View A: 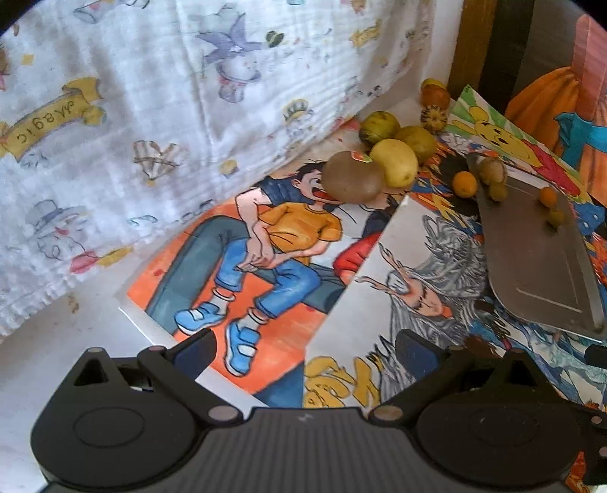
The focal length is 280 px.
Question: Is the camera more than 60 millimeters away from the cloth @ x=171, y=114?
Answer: Yes.

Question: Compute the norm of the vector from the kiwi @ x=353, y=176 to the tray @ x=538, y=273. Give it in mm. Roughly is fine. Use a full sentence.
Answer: Measured in 3D, the distance from the kiwi @ x=353, y=176 to the tray @ x=538, y=273 is 238 millimeters.

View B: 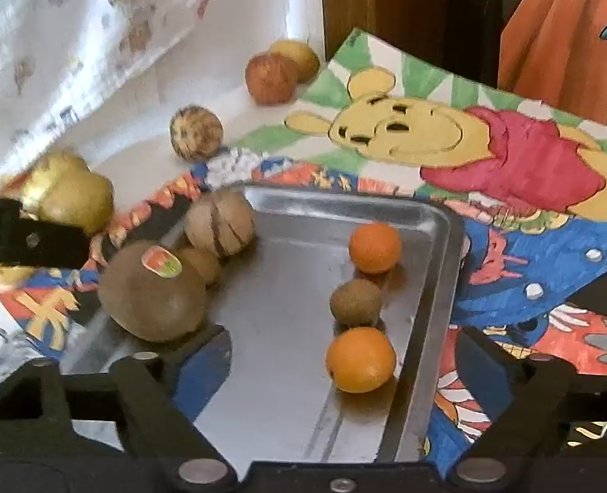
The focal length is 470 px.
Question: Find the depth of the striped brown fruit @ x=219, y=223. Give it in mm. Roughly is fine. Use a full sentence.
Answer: The striped brown fruit @ x=219, y=223 is at a depth of 306 millimeters.

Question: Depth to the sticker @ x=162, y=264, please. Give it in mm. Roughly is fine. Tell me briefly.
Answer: Measured from the camera, the sticker @ x=162, y=264 is 255 millimeters away.

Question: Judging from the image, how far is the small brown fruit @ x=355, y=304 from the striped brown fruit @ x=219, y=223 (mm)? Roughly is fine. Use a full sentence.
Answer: From the small brown fruit @ x=355, y=304 to the striped brown fruit @ x=219, y=223 it is 108 millimeters.

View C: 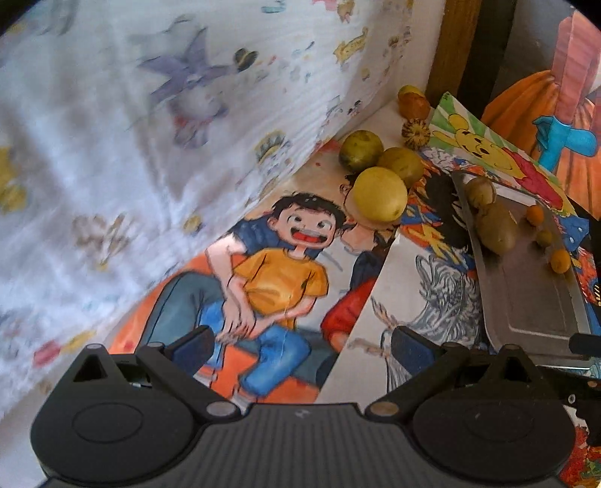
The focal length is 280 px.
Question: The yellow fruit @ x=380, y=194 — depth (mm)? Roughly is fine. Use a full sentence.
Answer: Measured from the camera, the yellow fruit @ x=380, y=194 is 250 millimeters away.

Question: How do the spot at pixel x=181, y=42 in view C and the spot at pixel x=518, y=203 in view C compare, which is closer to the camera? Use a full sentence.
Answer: Comparing the spot at pixel x=181, y=42 in view C with the spot at pixel x=518, y=203 in view C, the nearer to the camera is the spot at pixel x=181, y=42 in view C.

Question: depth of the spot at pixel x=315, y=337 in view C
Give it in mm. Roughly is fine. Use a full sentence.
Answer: From where the picture was taken, the spot at pixel x=315, y=337 in view C is about 198 millimeters away.

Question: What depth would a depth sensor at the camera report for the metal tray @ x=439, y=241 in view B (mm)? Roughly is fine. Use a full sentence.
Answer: In camera coordinates, the metal tray @ x=439, y=241 in view B has a depth of 301 millimeters.

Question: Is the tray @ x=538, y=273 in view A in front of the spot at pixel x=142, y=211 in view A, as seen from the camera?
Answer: No.

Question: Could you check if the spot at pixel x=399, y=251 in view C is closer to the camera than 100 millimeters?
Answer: No.

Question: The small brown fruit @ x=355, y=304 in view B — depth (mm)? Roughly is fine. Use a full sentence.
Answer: The small brown fruit @ x=355, y=304 in view B sits 255 millimeters from the camera.

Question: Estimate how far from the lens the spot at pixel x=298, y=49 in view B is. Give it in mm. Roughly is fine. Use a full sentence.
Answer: Along the camera's viewing axis, the spot at pixel x=298, y=49 in view B is 545 millimeters out.

